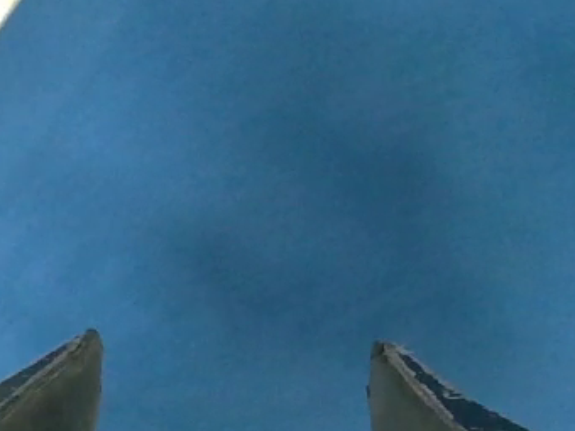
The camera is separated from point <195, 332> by 8.1 inches.
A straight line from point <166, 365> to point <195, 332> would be 0.6 inches long.
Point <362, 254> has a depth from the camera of 7.9 inches.
